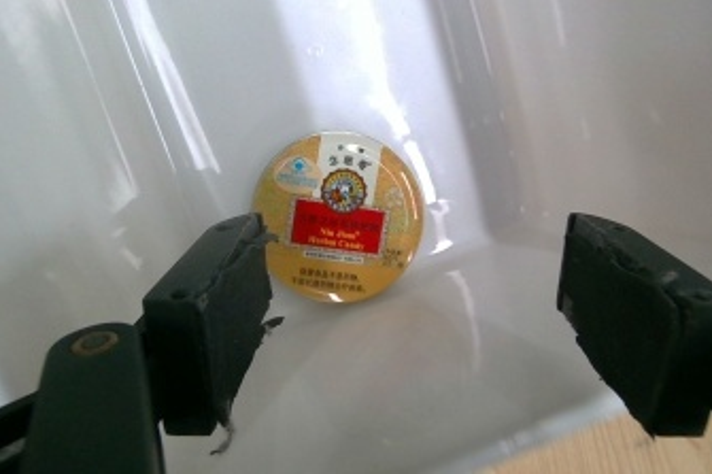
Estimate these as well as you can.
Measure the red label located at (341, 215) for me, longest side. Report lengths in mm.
Somewhere around 36 millimeters.
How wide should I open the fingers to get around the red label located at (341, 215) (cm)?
The red label located at (341, 215): about 1.6 centimeters.
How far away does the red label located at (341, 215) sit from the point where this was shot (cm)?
Approximately 18.6 centimeters.
